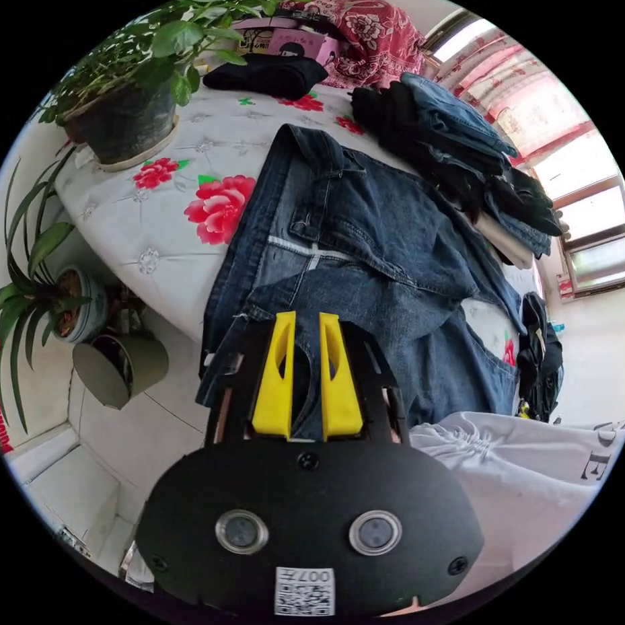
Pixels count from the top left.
> Measure the surface at (205, 412) to the surface at (324, 207), straight line. No need to be exact.
1219 millimeters
> For this image, determine the depth of the surface at (288, 208). No need to be exact.
279 millimeters
> Camera-to-surface at (440, 381) range? No need to be exact.
323 millimeters
> Looking at this photo, what's the depth of the surface at (455, 336)? No need to be exact.
349 millimeters
> Camera distance of the surface at (205, 412)? No need to be exact.
947 millimeters
> Need the farther of the surface at (473, 299) and the surface at (324, 207) from the camera.
the surface at (473, 299)
> I want to know how far the surface at (155, 247) is from the camera. No need to be exact.
208 millimeters
